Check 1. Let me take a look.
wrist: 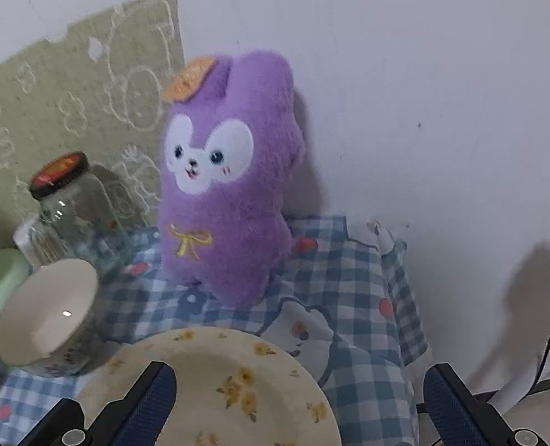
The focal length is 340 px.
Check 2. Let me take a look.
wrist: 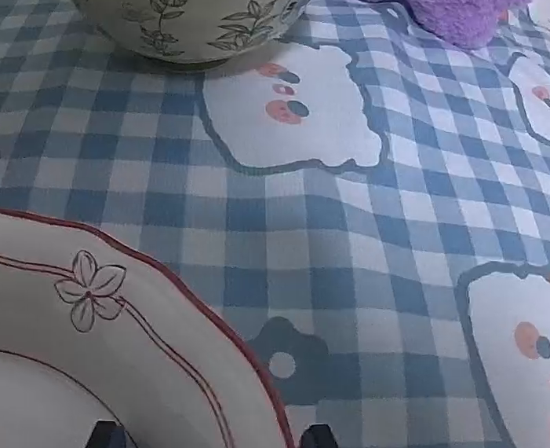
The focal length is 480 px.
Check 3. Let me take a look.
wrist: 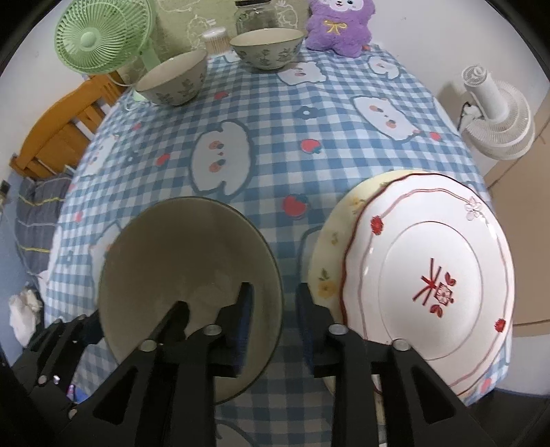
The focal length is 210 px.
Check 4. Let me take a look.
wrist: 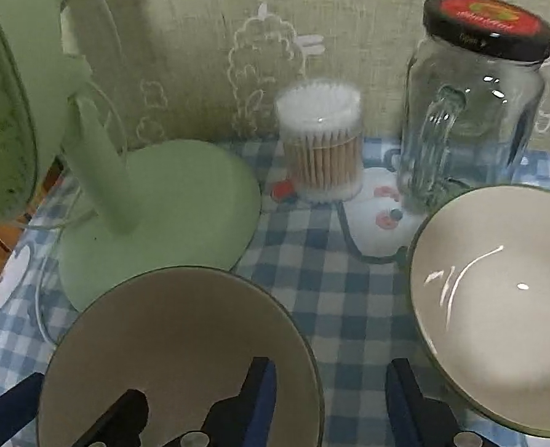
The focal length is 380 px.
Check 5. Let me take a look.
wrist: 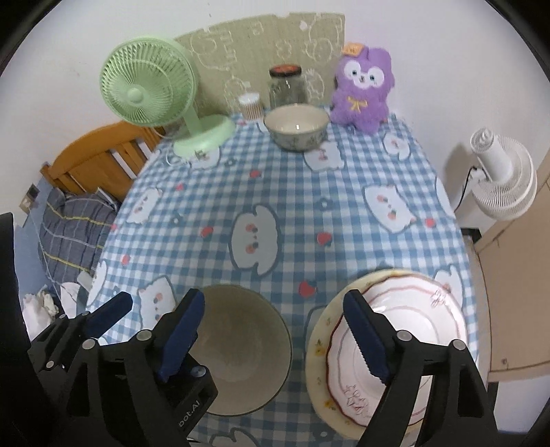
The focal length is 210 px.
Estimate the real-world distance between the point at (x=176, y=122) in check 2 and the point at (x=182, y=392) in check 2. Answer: ~4.8 inches
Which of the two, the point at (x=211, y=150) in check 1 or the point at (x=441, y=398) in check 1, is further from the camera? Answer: The point at (x=211, y=150) in check 1
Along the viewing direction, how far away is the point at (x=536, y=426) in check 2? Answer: ~5.8 inches
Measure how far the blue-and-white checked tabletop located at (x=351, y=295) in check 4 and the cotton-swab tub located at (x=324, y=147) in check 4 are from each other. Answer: ~3.6 inches
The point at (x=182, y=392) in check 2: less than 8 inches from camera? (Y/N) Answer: Y
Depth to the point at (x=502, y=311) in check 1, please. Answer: ~19.6 inches
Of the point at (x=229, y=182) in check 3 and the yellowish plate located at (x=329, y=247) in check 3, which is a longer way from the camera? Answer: The point at (x=229, y=182) in check 3
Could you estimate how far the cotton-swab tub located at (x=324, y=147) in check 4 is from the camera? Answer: ~9.1 inches
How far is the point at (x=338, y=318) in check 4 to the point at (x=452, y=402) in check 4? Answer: ~3.2 inches
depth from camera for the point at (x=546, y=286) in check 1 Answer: ~17.9 inches
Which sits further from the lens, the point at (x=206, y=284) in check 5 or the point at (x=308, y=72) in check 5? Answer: The point at (x=308, y=72) in check 5
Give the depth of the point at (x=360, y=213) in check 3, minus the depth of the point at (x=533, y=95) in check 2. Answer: -5.3 inches
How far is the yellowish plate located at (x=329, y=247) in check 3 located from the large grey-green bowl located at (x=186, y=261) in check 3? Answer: ~3.9 inches
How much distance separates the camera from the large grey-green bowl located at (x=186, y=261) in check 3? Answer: ~5.6 inches
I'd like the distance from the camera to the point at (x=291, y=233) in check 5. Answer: ~12.3 inches
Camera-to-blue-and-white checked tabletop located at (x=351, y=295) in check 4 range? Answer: ~8.6 inches
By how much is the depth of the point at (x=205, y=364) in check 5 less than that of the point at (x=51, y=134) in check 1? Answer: 6.1 inches
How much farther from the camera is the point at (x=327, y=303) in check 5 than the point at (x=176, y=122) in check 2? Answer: 2.3 inches
